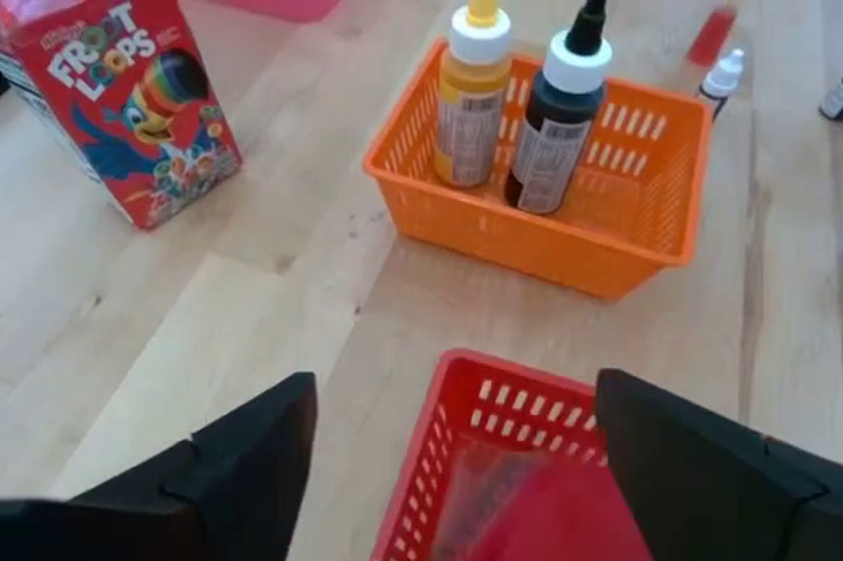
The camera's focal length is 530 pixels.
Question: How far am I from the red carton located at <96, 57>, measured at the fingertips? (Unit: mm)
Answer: 223

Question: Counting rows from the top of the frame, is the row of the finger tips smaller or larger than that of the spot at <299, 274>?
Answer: larger

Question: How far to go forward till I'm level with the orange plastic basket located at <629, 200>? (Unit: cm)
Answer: 21

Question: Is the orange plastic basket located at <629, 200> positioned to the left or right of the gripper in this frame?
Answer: right

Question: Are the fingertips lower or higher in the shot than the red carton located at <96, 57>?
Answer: lower

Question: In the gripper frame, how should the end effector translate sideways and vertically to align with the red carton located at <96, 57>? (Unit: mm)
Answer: left by 145 and up by 76

